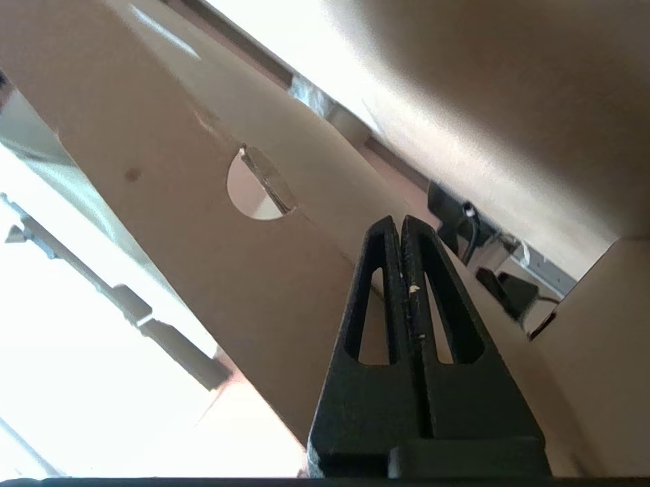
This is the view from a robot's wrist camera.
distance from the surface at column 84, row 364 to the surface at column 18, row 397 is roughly 1.4 ft
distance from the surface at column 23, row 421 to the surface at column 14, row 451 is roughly 0.4 ft
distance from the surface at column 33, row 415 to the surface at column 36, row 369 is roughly 0.8 ft
